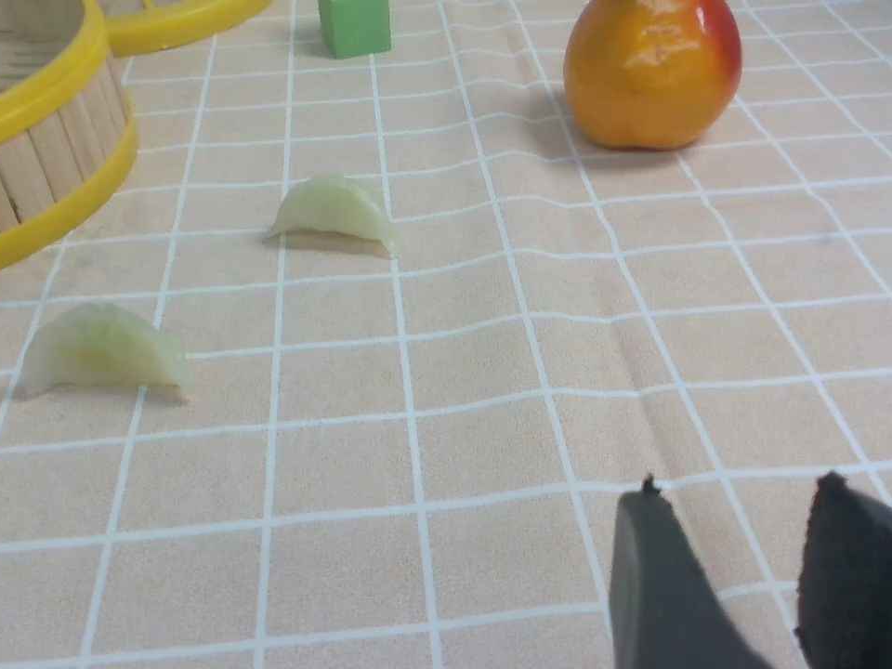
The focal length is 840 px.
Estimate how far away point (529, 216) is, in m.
0.380
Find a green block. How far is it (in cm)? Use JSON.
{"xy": [357, 35], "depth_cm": 50.9}
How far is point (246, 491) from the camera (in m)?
0.275
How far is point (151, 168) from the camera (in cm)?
43.1
